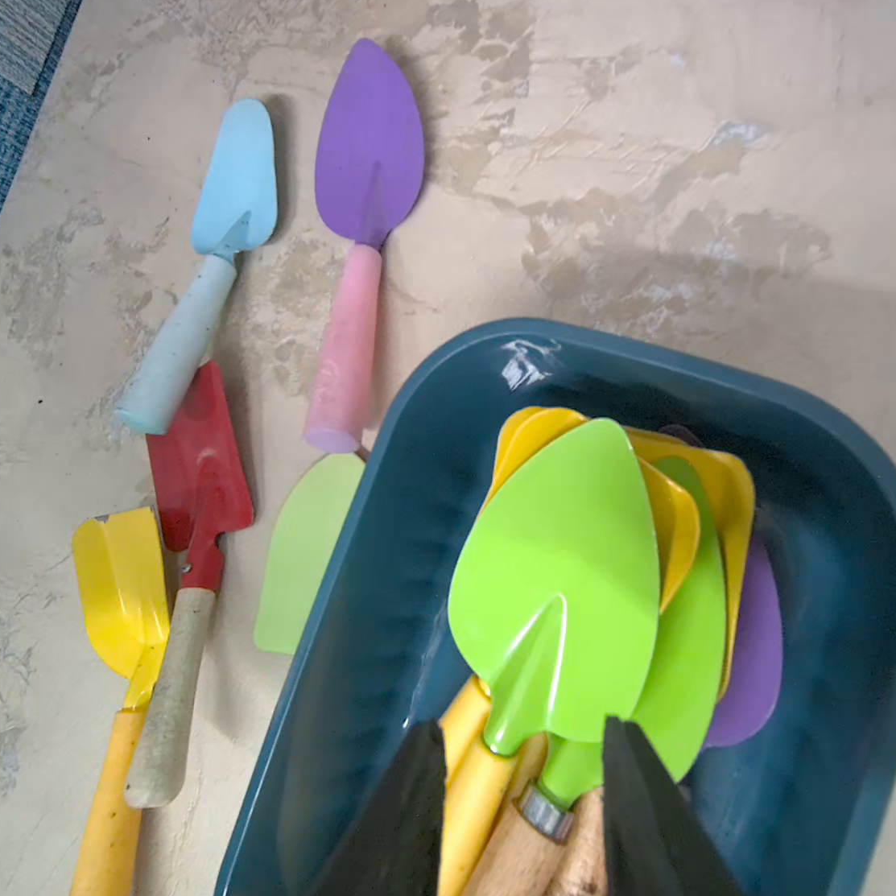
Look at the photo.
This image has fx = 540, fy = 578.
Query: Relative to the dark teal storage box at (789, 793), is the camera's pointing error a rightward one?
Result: no
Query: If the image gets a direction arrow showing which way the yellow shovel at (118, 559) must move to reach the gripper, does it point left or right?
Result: right
